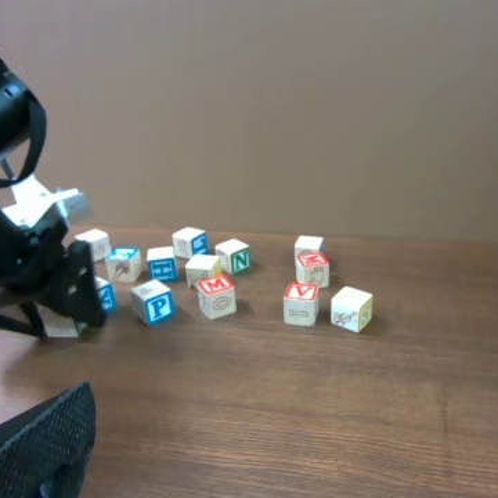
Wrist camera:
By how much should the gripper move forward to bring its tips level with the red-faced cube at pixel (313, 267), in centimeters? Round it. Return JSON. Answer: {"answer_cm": 37}
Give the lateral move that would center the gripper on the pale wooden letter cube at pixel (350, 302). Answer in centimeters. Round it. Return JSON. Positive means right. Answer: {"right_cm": 4}
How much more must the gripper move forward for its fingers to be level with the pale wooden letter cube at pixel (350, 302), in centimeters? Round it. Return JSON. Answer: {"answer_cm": 30}
